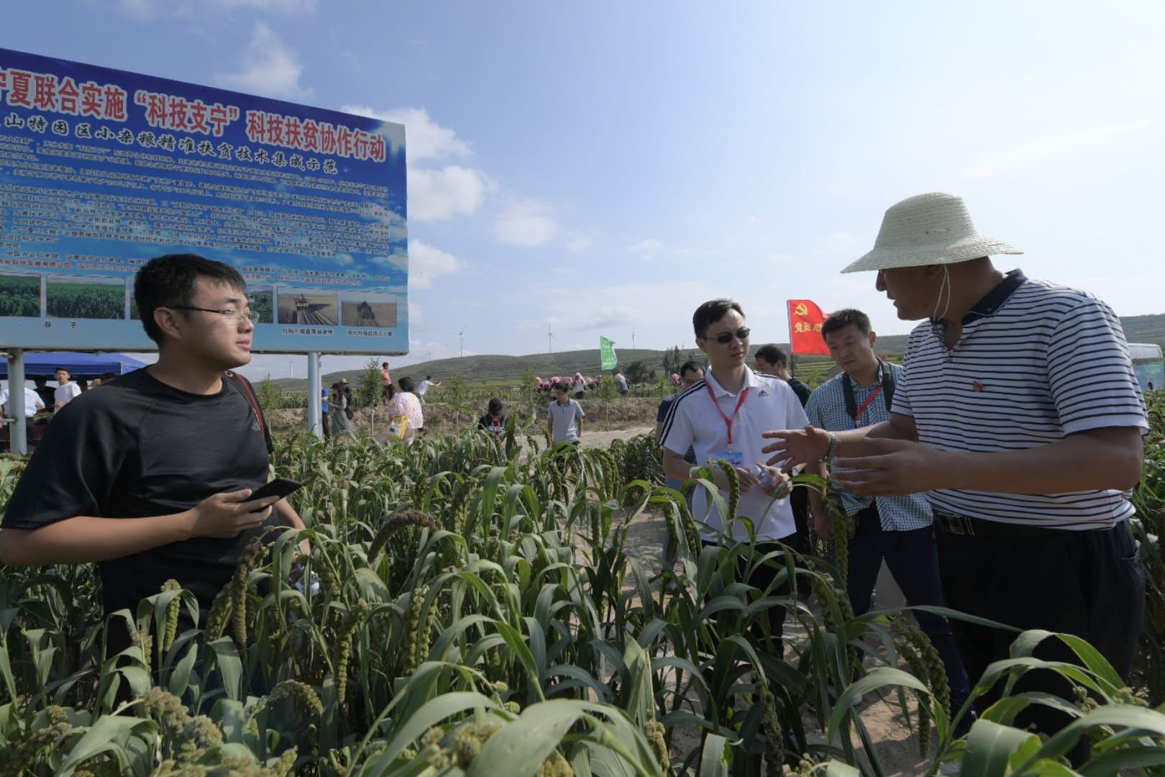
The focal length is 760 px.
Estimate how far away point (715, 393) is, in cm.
231.7
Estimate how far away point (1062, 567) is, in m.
1.386
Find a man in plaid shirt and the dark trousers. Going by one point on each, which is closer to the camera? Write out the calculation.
Man in plaid shirt: at (879, 515), depth ≈ 242.4 cm
Dark trousers: at (1045, 600), depth ≈ 140.3 cm
Depths: 140.3 < 242.4
Closer to the camera: dark trousers
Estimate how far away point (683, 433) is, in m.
2.353
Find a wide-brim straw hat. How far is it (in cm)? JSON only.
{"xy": [928, 234], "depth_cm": 156.0}
